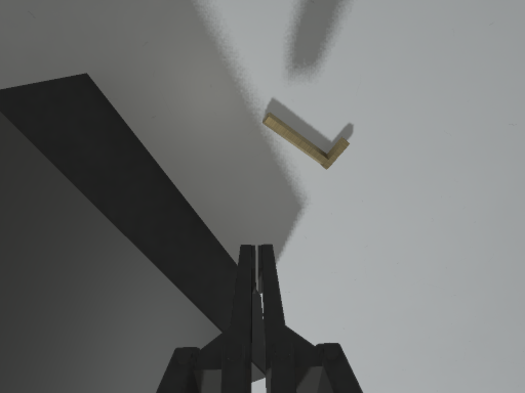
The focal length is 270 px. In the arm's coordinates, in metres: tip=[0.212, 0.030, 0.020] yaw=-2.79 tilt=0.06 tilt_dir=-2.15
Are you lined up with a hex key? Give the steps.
Hex key: at (304, 142)
Going straight down, the gripper lands at: (251, 197)
Gap right in the image ≈ 0.032 m
Gap up in the image ≈ 0.040 m
Image right, in the arm's axes = (cos(yaw), sin(yaw)) = (cos(-2.79), sin(-2.79)) = (-0.939, -0.344)
Image up, in the arm's axes = (-sin(yaw), cos(yaw)) = (0.344, -0.939)
Move = gap right × image right + gap up × image up = 0.032 × (-0.939, -0.344) + 0.040 × (0.344, -0.939) = (-0.016, -0.049) m
Target = tip + move = (0.212, 0.030) + (-0.016, -0.049) = (0.196, -0.019) m
Distance to move = √((-0.016)² + (-0.049)²) = 0.052 m
Lined up (within 0.02 m)? 0.052 ≥ 0.02, so no
